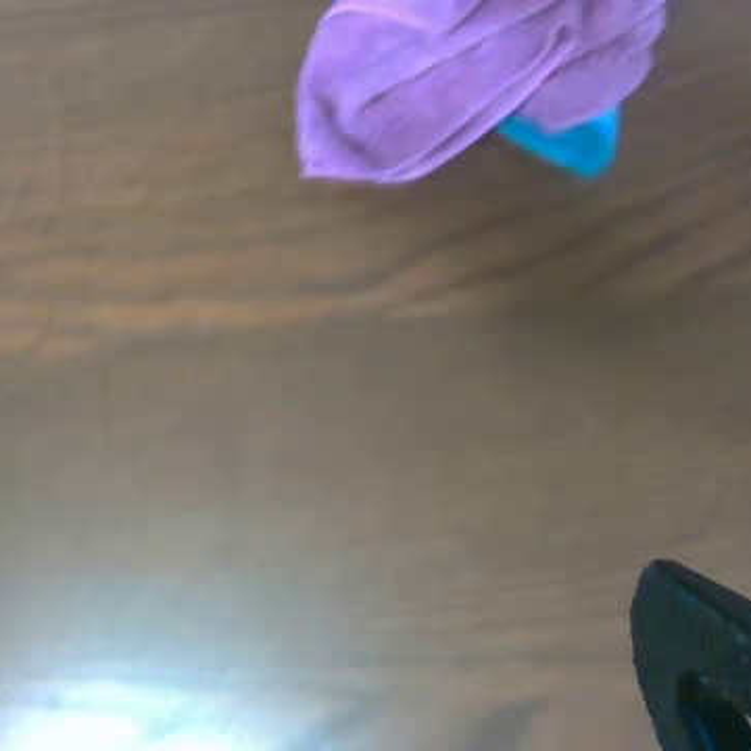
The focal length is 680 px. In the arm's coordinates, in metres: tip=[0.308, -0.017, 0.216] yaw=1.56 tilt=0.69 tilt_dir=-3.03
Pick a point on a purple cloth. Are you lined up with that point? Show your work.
Purple cloth: at (426, 65)
Going straight down, the gripper lands at: (343, 571)
Error right in the image ≈ 0.044 m
Error up in the image ≈ 0.226 m
Image right, in the arm's axes = (cos(yaw), sin(yaw)) = (cos(1.56), sin(1.56)) = (0.011, 1.000)
Image up, in the arm's axes = (-sin(yaw), cos(yaw)) = (-1.000, 0.011)
Move = error right × image right + error up × image up = 0.044 × (0.011, 1.000) + 0.226 × (-1.000, 0.011) = (-0.226, 0.046) m
Goal = tip + move = (0.308, -0.017) + (-0.226, 0.046) = (0.082, 0.029) m
Distance to move = √((-0.226)² + 0.046²) = 0.231 m
Lined up (within 0.02 m)? 0.231 ≥ 0.02, so no
